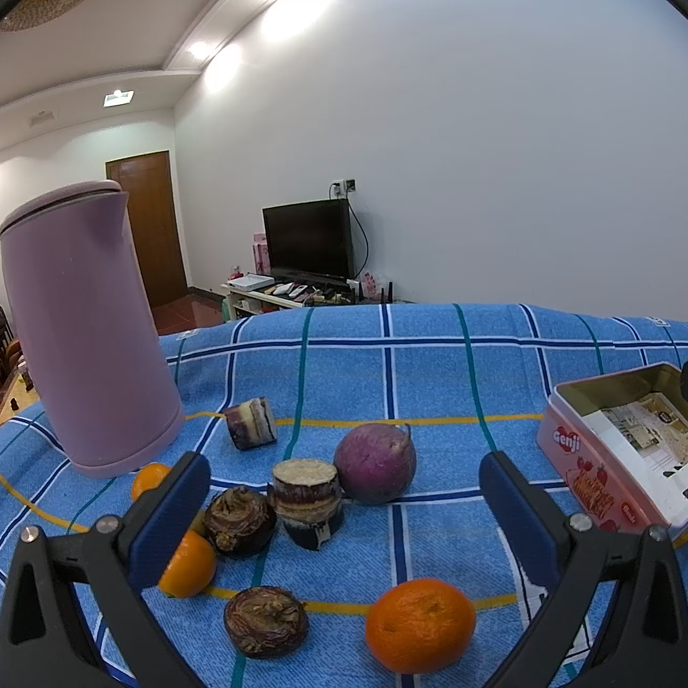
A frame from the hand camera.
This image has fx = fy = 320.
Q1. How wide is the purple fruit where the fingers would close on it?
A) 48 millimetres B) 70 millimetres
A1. A

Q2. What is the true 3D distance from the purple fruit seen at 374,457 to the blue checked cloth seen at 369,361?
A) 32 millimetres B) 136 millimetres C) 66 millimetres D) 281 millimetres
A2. B

